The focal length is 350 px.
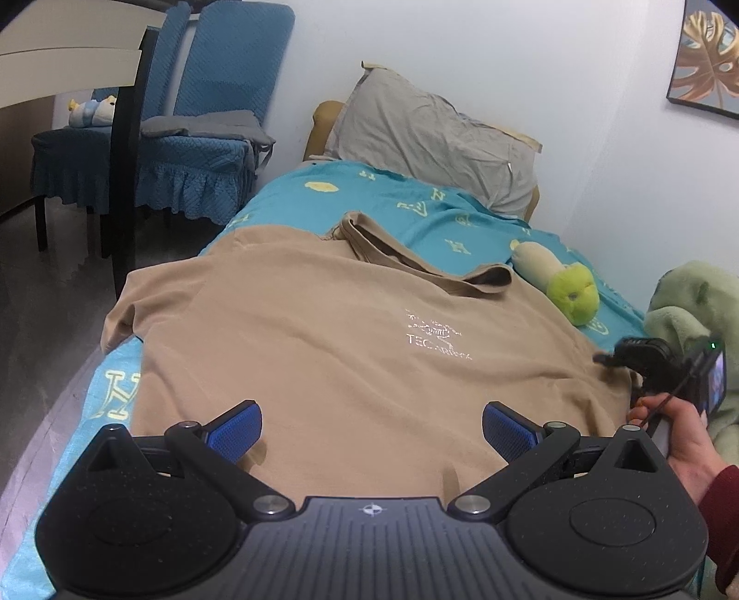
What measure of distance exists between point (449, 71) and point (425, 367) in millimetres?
1165

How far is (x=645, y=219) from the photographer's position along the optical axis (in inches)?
34.21

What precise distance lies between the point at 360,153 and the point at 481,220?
0.395 metres

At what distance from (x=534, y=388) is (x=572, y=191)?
129.4cm

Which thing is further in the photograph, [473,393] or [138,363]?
[473,393]

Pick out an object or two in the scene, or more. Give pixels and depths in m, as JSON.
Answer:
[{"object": "teal bedsheet", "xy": [415, 203], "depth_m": 0.716}, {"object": "tan T-shirt", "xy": [295, 341], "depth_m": 0.253}]

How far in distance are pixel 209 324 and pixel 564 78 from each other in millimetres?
1455

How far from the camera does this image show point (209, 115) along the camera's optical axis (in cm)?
91.7

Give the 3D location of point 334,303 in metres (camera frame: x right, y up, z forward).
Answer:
(-0.033, 0.016, 0.297)

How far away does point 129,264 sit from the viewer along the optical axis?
2.134ft

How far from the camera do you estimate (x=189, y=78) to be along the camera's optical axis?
0.865 metres

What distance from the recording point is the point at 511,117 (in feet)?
3.407

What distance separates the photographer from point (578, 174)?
115.4 cm

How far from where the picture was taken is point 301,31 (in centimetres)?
86.5

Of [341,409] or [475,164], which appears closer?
[341,409]

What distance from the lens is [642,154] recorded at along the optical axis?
861 millimetres

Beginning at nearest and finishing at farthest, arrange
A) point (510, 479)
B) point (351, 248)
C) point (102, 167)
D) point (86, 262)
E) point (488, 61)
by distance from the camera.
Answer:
point (510, 479) → point (351, 248) → point (102, 167) → point (86, 262) → point (488, 61)

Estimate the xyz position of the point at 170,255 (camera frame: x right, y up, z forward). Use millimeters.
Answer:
(-673, 219, 991)
